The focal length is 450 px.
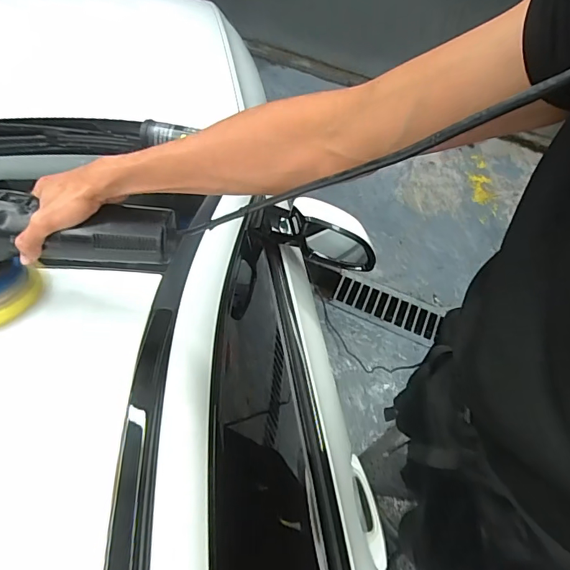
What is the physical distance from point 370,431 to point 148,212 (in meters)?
1.73

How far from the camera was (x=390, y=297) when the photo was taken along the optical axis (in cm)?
231.6

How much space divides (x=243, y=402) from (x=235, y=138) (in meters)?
1.97

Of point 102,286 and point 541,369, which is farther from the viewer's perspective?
point 102,286

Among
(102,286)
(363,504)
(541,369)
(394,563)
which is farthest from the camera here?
(394,563)

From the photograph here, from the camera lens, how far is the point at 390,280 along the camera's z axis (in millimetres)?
2376

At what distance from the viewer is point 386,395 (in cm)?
207.6

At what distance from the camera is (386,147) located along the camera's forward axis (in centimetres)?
32.9

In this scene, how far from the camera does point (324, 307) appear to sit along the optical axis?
2289mm

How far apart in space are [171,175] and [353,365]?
1.86m

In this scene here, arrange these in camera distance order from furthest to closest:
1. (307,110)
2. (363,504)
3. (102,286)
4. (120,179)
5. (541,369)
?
(363,504), (102,286), (120,179), (307,110), (541,369)

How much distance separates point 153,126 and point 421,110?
1067 mm

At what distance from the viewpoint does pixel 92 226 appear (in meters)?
0.50

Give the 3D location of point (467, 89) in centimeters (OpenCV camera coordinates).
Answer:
(11.9, -12.7, 27.0)

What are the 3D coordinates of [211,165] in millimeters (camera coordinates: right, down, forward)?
(-69, -113, 410)

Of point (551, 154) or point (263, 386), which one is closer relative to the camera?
point (551, 154)

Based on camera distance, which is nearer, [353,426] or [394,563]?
[394,563]

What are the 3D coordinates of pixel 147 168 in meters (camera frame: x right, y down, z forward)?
(-0.134, -0.115, 0.430)

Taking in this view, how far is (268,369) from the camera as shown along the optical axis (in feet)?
7.43

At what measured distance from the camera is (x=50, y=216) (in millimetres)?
457

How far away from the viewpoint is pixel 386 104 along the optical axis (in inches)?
12.22

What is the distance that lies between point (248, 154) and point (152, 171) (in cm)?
10.4

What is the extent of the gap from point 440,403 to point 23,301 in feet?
1.77
